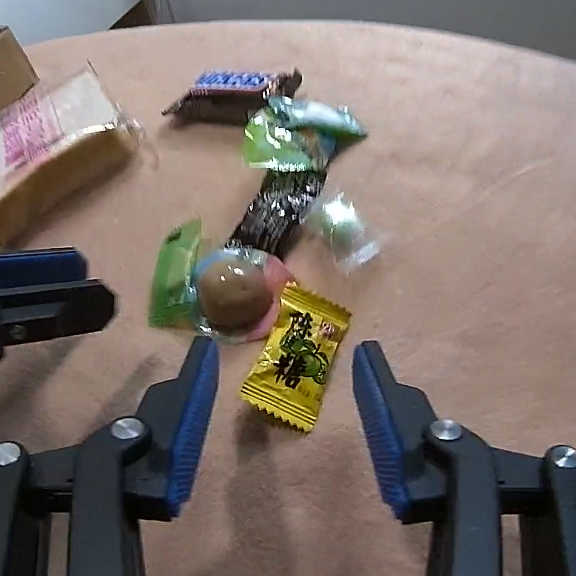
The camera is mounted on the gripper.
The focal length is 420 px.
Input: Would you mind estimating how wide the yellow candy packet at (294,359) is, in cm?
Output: 2.5 cm.
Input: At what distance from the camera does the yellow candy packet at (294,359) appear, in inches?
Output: 5.5 in.
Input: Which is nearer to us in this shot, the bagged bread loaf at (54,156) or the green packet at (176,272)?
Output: The green packet.
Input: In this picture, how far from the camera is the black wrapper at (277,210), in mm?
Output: 177 mm.
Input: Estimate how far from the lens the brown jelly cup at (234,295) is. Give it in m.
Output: 0.157 m.
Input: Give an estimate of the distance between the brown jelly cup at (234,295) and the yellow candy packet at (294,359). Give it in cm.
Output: 3.5 cm.
